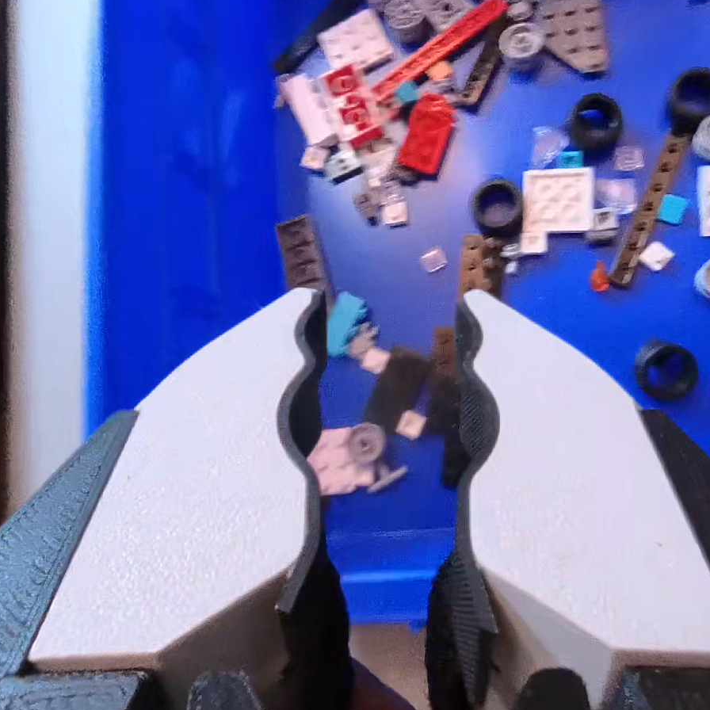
**What's the depth to the long red plate at 444,47? Roughly is fine. Answer in a sentence.**
It's roughly 26 centimetres from the lens.

**whats closer to the camera the white plate at 559,201 or the spot at 1,585
Tell me briefly.**
The spot at 1,585, I think.

**Which is further off, the spot at 471,295 or the spot at 104,685? Answer in a sentence.**
The spot at 471,295 is the more distant one.

**What distance separates the spot at 410,543 from the camera? Roughly is fine. Tell me briefly.**
23 centimetres, roughly.

**Find the depth of the spot at 677,707. Roughly is fine. Tell me briefly.**
Close to 6 centimetres.

**Can you estimate how far the long red plate at 444,47 is from the spot at 650,283? Roughly is fine. Answer in a sentence.**
They're about 13 centimetres apart.

**What's the depth of the spot at 425,560 in this frame? Roughly is fine. Tell me briefly.**
22 centimetres or so.

